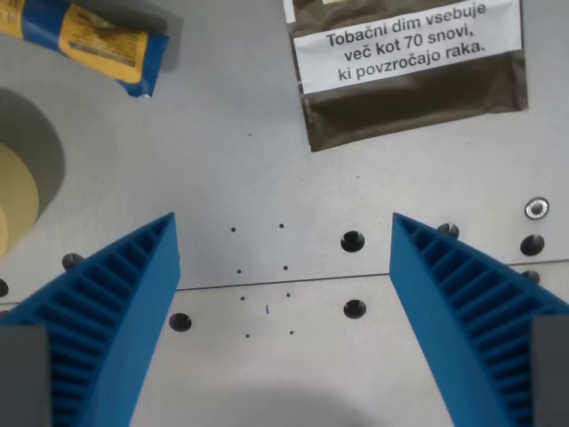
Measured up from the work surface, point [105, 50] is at 32 mm.
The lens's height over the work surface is 355 mm.
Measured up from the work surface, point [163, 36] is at 15 mm.
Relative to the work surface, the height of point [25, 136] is 0 mm.
